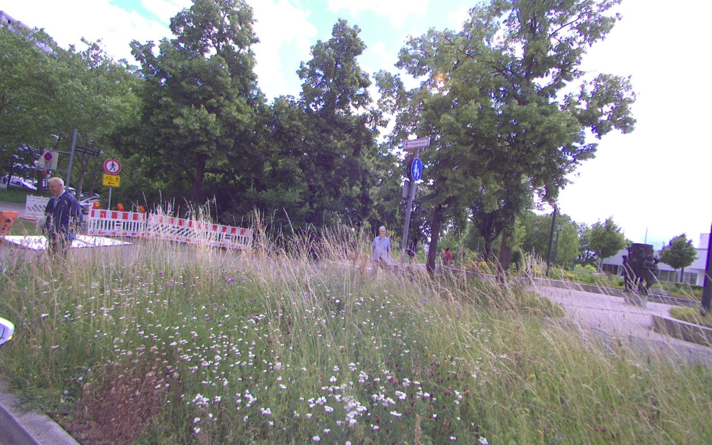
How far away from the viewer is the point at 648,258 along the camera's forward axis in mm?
20136

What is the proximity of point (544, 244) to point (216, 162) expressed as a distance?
70.6m

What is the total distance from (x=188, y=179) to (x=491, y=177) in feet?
58.6

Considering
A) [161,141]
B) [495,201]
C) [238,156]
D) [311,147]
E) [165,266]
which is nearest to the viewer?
[165,266]

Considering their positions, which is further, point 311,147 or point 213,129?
point 311,147

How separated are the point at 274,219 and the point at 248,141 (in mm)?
4113

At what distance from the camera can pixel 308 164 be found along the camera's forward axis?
809 inches

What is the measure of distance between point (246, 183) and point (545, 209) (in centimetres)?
2070

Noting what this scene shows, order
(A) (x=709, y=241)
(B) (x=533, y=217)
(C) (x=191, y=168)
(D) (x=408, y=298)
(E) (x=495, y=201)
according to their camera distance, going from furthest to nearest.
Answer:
(B) (x=533, y=217), (C) (x=191, y=168), (E) (x=495, y=201), (A) (x=709, y=241), (D) (x=408, y=298)

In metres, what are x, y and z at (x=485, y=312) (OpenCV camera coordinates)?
(1.96, 1.18, 5.61)

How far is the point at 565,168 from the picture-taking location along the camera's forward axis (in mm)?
12906

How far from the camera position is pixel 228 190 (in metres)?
19.8

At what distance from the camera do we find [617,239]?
1211 inches

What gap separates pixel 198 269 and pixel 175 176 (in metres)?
15.7

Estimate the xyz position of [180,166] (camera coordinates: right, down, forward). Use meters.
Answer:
(-8.87, -3.17, 18.25)

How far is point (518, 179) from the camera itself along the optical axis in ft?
40.4

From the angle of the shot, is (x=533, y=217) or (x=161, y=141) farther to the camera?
(x=533, y=217)

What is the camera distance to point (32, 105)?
3111cm

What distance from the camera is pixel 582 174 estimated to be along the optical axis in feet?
80.7

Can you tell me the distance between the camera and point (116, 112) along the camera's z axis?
58.9ft

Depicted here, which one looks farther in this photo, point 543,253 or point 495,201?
point 543,253

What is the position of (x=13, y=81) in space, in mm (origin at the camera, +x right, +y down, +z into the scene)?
(-26040, -10997, 27667)

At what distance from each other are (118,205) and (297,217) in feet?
31.8
